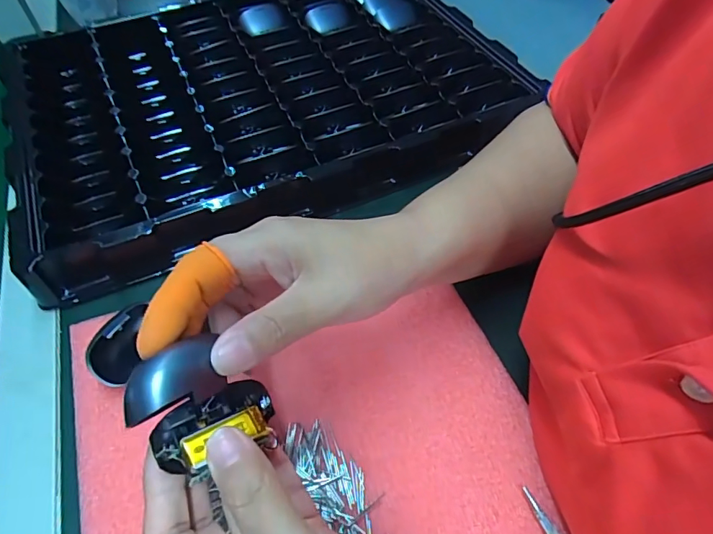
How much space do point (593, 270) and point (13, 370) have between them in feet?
1.198

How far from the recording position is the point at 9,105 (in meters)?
0.433

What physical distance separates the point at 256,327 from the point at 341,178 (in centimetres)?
21.3

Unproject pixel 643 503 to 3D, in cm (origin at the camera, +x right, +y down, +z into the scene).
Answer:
(10.8, 8.9, 17.9)

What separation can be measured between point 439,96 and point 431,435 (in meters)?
0.317

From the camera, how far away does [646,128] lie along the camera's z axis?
0.687ft

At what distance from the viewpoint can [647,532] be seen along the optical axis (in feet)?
0.578

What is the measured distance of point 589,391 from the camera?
0.676 ft

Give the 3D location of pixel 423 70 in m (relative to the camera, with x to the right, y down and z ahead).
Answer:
(0.067, -0.197, 0.479)

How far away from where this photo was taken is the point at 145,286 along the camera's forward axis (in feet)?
1.209

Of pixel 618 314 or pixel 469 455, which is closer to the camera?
pixel 618 314

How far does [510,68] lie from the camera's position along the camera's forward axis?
468mm

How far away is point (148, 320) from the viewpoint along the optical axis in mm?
209

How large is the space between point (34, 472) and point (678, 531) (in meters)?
0.333

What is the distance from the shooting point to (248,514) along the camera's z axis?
0.179 m

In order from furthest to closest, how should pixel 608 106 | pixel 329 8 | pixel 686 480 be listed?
pixel 329 8 > pixel 608 106 > pixel 686 480

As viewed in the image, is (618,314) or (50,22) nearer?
(618,314)

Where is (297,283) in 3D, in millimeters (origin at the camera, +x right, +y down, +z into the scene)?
(-28, 8, 226)

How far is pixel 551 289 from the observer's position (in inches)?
9.30

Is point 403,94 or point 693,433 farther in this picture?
point 403,94

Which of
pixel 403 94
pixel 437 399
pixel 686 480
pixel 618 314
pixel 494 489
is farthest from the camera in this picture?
pixel 403 94

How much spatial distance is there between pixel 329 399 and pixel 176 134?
32.2cm

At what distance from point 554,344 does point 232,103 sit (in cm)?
36.1
